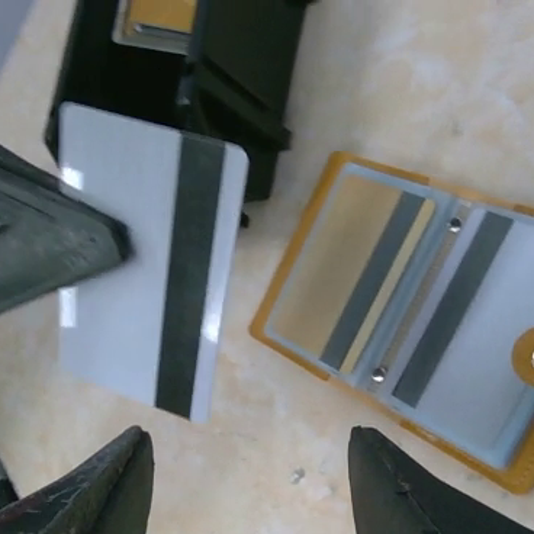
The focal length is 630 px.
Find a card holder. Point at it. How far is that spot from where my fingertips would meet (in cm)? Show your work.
Where the fingertips would meet: pixel (253, 439), depth ~ 14.9 cm
Card holder: pixel (443, 286), depth ~ 26.3 cm
Ahead = object depth - fingertip depth = 26.3 - 14.9 = 11.4 cm
Right of the fingertips ~ 7.6 cm
Down from the fingertips ~ -4.8 cm
Distance = sqrt(ahead**2 + right**2 + down**2) = sqrt(11.4**2 + 7.6**2 + (-4.8)**2) = 14.5 cm
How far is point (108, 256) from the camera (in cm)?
17.4
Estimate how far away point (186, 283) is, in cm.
17.6
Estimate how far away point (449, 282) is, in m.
0.261
